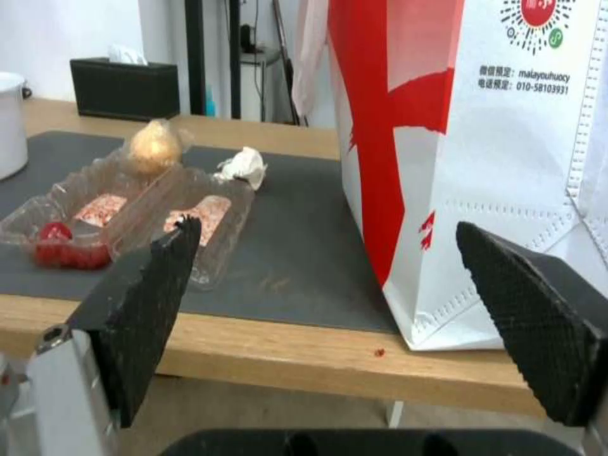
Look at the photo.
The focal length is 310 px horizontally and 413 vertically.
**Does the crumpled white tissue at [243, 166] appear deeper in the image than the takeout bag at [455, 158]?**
Yes.

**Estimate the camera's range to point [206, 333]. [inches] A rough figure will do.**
I'd say 10 inches.

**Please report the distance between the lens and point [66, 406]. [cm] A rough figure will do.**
The depth is 6 centimeters.

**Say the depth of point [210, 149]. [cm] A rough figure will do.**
63 centimeters from the camera.

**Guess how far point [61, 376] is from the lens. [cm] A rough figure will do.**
Around 6 centimeters.

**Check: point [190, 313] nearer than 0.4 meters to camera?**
Yes.

